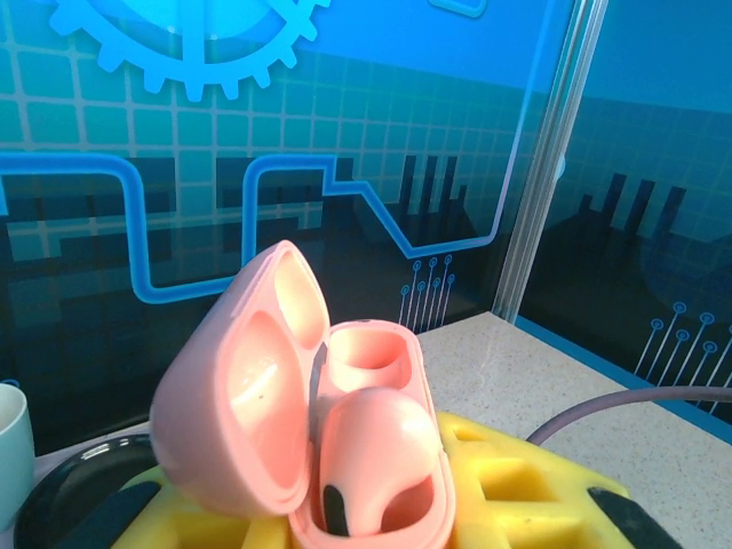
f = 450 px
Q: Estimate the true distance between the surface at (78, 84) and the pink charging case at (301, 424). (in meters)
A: Roughly 0.403m
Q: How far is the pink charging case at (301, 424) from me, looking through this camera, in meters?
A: Roughly 0.065m
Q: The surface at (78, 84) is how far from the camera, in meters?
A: Roughly 0.353m
